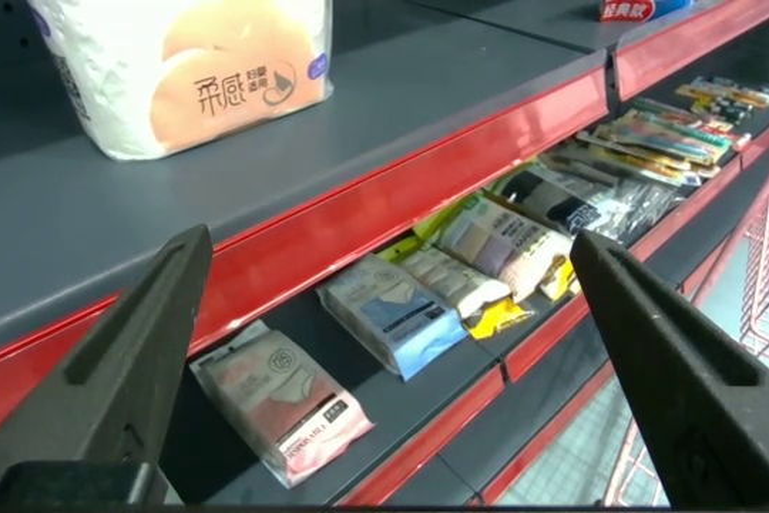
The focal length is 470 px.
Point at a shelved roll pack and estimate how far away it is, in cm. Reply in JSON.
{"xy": [181, 69], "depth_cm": 24.6}
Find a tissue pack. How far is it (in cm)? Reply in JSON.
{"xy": [393, 314], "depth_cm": 67.7}
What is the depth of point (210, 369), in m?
0.651
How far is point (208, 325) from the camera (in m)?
0.223
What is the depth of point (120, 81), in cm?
23.8
